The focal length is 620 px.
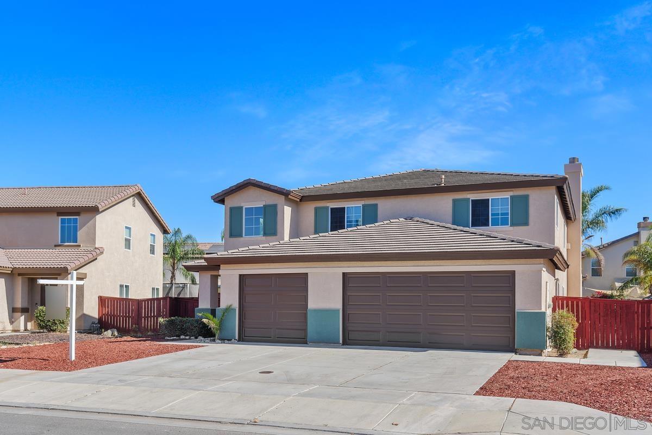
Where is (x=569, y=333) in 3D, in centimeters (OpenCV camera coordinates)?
(662, 316, 1691)

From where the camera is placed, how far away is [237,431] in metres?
8.84

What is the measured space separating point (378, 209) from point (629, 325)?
33.2 ft

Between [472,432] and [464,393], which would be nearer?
[472,432]

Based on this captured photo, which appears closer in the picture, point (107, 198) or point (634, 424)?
point (634, 424)

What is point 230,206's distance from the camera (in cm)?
2642

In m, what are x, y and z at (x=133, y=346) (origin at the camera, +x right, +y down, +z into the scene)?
(-6.03, 4.04, 19.50)

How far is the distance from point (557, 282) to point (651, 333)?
178 inches

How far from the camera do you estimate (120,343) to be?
811 inches

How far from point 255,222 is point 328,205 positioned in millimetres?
3152

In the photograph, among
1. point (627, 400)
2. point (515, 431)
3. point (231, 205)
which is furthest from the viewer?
point (231, 205)

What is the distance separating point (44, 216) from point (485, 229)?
20552mm

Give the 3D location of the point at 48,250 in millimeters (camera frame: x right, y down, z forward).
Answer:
(-12981, 1564, 29062)

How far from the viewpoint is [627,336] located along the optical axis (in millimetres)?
18875

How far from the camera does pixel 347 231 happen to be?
2208 cm

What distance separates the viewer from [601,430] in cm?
832

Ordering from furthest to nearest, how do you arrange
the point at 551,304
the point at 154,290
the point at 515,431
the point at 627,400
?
the point at 154,290 → the point at 551,304 → the point at 627,400 → the point at 515,431

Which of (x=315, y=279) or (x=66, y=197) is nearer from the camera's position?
(x=315, y=279)

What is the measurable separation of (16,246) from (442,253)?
71.5 feet

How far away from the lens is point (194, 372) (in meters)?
13.8

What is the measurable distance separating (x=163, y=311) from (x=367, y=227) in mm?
9885

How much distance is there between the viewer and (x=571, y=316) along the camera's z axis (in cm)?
1794

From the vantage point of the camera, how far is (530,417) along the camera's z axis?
29.6 ft
